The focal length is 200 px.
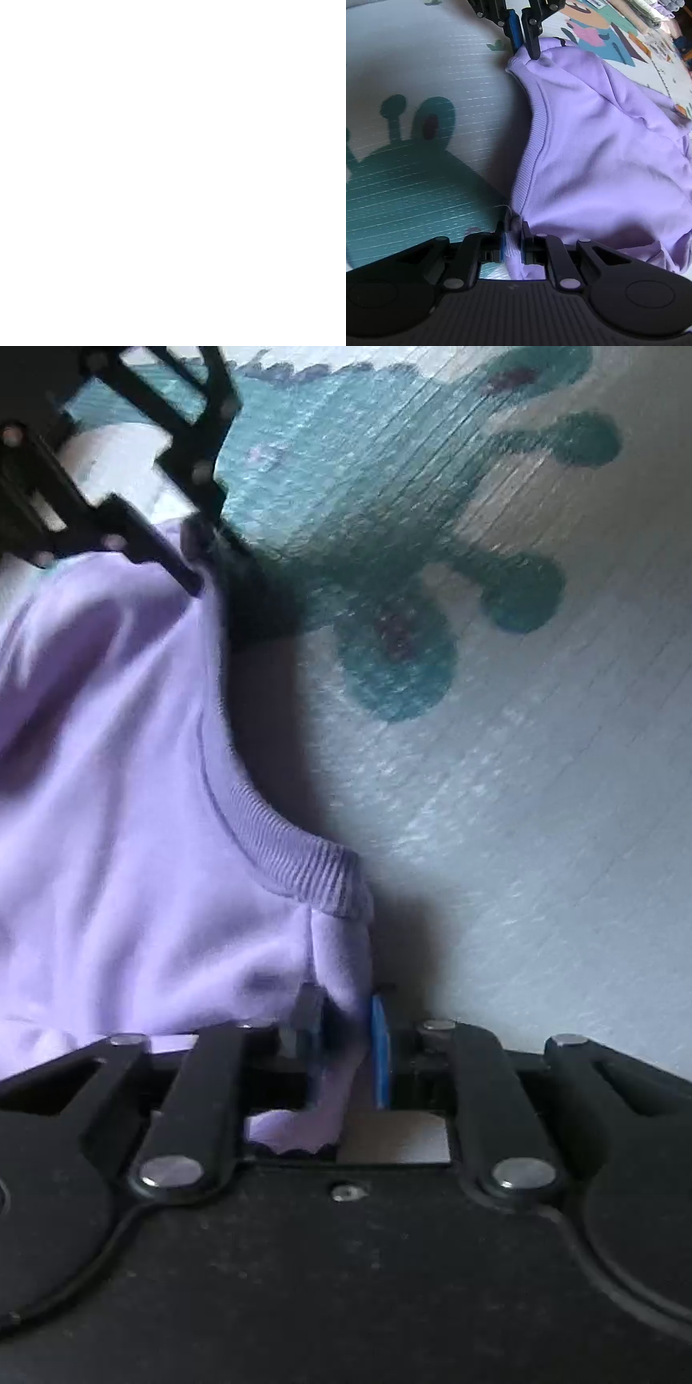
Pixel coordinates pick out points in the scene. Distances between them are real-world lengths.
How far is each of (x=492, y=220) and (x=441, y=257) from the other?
0.105 meters

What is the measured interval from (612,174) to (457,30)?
0.252 metres

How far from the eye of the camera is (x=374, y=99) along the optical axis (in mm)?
149

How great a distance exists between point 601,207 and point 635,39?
0.483 metres

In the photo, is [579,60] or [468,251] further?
[579,60]

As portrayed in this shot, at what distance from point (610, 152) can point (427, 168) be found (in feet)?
0.609

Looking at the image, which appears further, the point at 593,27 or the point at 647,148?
the point at 593,27

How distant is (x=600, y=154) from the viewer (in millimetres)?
196

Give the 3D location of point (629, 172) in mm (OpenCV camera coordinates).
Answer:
(128, -2, 203)

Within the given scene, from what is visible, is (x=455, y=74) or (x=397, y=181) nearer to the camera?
(x=397, y=181)

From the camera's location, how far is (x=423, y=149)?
161 millimetres

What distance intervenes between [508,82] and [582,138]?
0.328 feet

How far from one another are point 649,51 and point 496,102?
0.516 meters

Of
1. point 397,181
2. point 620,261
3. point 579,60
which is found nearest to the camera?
point 620,261

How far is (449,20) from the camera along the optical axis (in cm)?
19.1

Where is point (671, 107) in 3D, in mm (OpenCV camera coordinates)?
(356, -155, 338)

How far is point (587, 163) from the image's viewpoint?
0.188 metres

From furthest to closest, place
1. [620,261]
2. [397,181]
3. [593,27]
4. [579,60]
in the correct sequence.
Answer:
[593,27]
[579,60]
[397,181]
[620,261]

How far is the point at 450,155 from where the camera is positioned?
169mm

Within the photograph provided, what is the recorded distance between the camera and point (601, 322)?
0.038 meters

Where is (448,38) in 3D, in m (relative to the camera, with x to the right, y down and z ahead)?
(-0.082, -0.163, 0.186)

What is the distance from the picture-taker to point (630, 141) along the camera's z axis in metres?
0.216

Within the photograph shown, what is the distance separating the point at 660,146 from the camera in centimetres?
23.4
